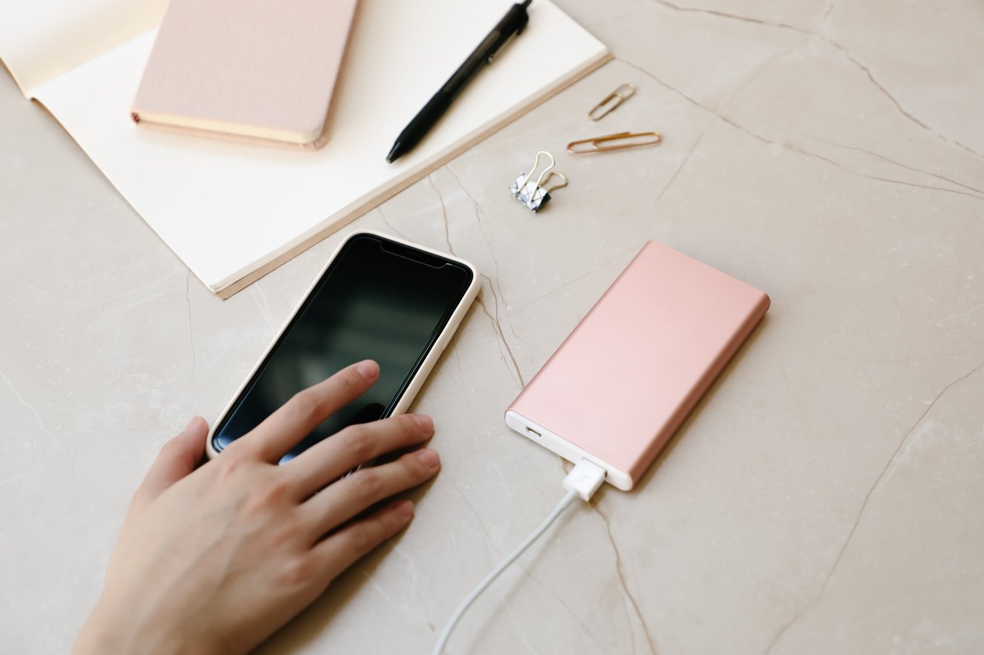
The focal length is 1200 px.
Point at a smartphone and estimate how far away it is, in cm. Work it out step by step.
Location: (354, 329)
Edge pixels: (209, 449), (459, 259)
Size in the image = √((459 − 209)² + (449 − 259)²) = 314 px
Physical size ≈ 16.5 cm
Distance from the camera = focal length × physical size / size in the image = 1200 × 16.5 / 314 = 63.1 cm
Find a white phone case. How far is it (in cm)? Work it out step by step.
Location: (428, 358)
Edge pixels: (209, 429), (479, 280)
Size in the image = √((479 − 209)² + (429 − 280)²) = 308 px
Physical size ≈ 16.0 cm
Distance from the camera = focal length × physical size / size in the image = 1200 × 16.0 / 308 = 62.3 cm
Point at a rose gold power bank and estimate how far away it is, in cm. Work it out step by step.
Location: (638, 363)
Edge pixels: (551, 449), (724, 274)
Size in the image = √((724 − 551)² + (449 − 274)²) = 246 px
Physical size ≈ 12.4 cm
Distance from the camera = focal length × physical size / size in the image = 1200 × 12.4 / 246 = 60.5 cm
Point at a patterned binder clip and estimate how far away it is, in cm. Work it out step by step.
Location: (536, 188)
Edge pixels: (521, 202), (555, 162)
Size in the image = √((555 − 521)² + (202 − 162)²) = 52 px
Physical size ≈ 2.9 cm
Distance from the camera = focal length × physical size / size in the image = 1200 × 2.9 / 52 = 66.9 cm
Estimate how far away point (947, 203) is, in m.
0.657
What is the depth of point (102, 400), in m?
0.635
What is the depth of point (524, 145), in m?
0.697
